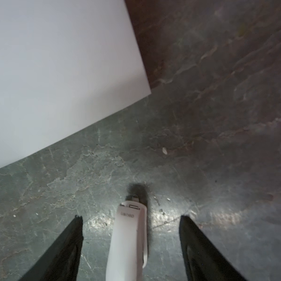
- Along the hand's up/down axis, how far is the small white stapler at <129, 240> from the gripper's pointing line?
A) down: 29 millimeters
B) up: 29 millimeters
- A) down: 29 millimeters
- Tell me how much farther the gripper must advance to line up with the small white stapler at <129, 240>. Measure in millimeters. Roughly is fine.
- 11 millimeters
